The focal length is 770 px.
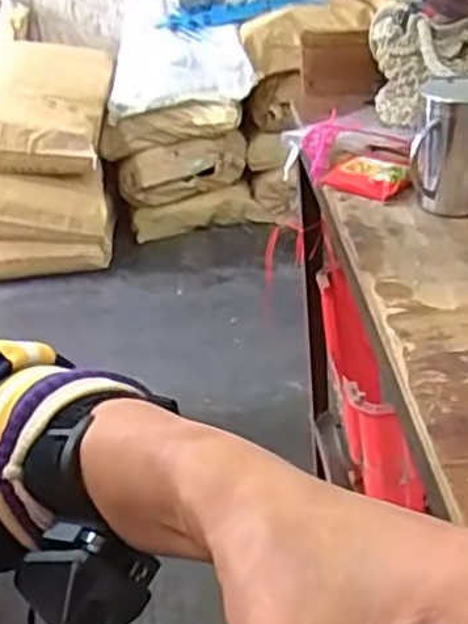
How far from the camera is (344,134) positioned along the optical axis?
38.60 inches

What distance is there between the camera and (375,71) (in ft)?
3.78

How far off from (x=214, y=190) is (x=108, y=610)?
265.5 centimetres

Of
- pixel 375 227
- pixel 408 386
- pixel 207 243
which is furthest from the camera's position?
pixel 207 243

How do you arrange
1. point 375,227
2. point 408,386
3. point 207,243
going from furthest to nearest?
point 207,243 > point 375,227 > point 408,386

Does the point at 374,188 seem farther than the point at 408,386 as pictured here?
Yes

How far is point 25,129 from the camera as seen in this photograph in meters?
2.50

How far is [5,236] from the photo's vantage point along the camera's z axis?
8.635 ft

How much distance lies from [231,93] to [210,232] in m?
0.48

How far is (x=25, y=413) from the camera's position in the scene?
31.9 centimetres

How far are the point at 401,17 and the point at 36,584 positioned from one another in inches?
36.63

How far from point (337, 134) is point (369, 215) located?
169 mm

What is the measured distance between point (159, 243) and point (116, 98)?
488mm

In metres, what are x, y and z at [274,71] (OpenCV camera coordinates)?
(0.154, -0.820, 2.810)

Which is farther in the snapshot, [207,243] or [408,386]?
[207,243]

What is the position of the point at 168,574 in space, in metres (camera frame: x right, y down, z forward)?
(-0.118, 0.474, 1.374)

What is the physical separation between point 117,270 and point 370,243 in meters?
2.00

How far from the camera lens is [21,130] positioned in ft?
8.20

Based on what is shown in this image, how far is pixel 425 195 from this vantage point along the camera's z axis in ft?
2.67

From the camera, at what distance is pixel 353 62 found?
118.1 centimetres

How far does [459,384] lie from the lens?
1.832 feet

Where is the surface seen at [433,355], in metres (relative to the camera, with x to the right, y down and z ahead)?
(0.157, 0.034, 0.593)
